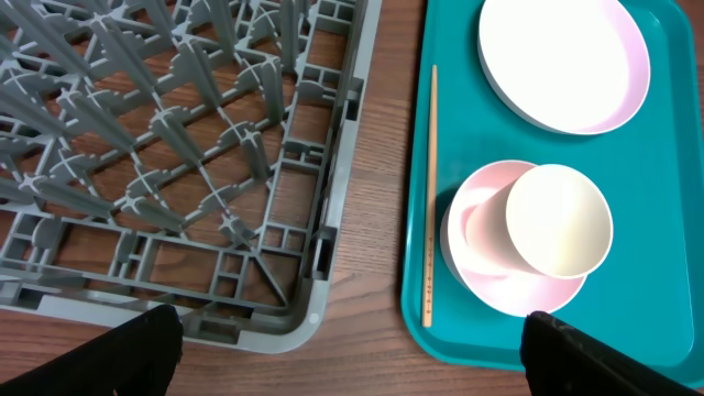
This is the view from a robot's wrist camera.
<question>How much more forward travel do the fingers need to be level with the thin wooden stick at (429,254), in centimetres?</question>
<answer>18.1</answer>
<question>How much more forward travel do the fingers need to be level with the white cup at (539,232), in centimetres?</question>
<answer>12.7</answer>
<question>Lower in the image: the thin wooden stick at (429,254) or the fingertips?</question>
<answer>the fingertips</answer>
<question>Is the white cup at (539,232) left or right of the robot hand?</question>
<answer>right</answer>
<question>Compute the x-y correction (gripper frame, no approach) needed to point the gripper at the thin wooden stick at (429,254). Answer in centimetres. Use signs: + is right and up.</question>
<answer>+6.5, -10.4</answer>
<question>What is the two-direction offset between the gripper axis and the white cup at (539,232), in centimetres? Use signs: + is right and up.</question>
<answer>+12.1, -4.9</answer>
